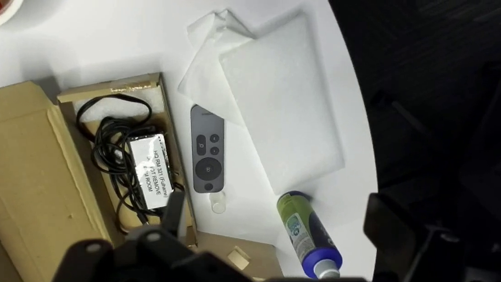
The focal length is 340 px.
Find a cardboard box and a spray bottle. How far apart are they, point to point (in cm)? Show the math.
Cardboard box: pixel (21, 174), depth ≈ 40.1 cm
Spray bottle: pixel (304, 230), depth ≈ 44.9 cm
Gap across the image ≈ 36.0 cm
Depth gap = 44.9 - 40.1 = 4.8 cm
Straight-line distance = √(gap across the image² + depth gap²) = √(36.0² + 4.8²) = 36.3 cm
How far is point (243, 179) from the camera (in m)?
0.514
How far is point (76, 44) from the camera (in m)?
0.409
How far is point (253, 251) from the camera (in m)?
0.553
